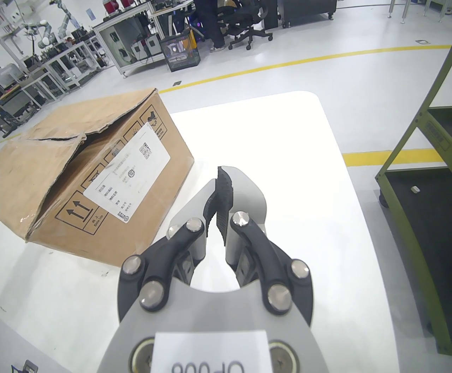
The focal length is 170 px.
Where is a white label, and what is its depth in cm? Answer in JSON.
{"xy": [120, 188], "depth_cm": 21.5}
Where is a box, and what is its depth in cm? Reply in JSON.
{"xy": [91, 183], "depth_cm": 18.3}
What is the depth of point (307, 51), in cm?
186.3
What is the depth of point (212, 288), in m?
0.221
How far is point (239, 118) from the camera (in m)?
0.421
